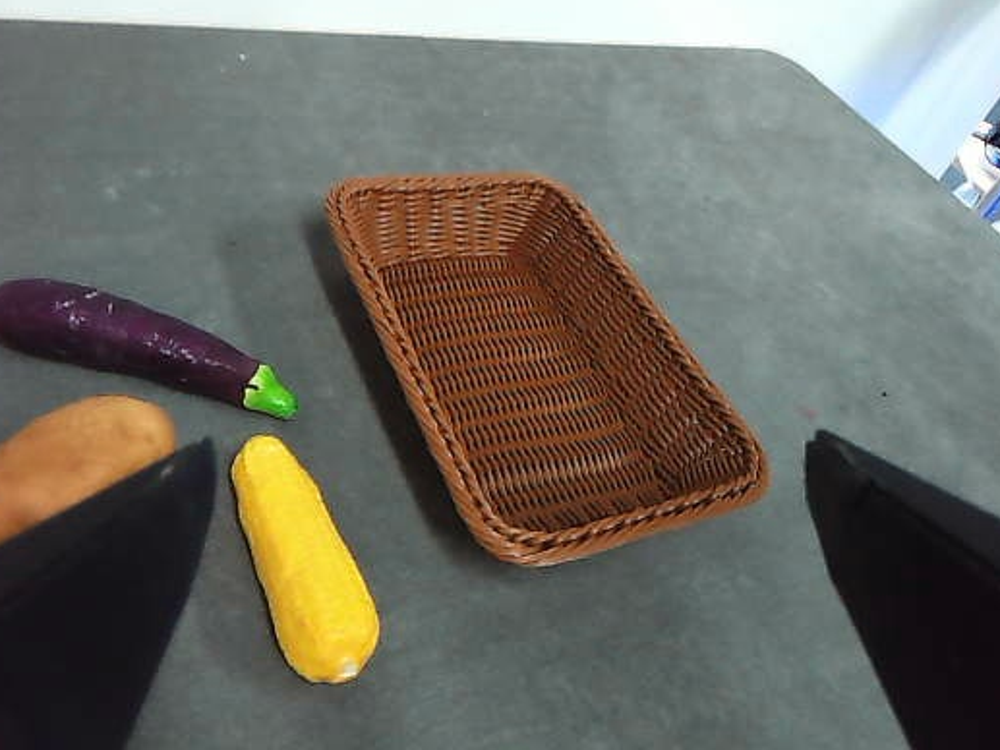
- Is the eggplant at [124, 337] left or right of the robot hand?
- left
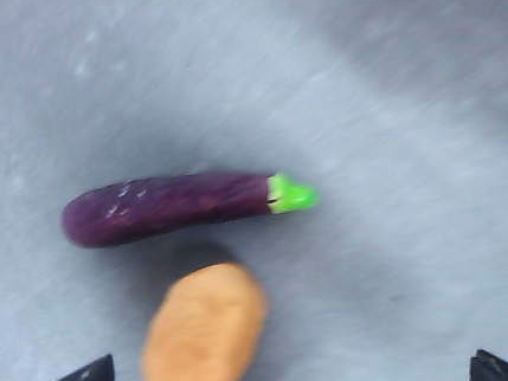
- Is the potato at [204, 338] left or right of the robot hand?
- left
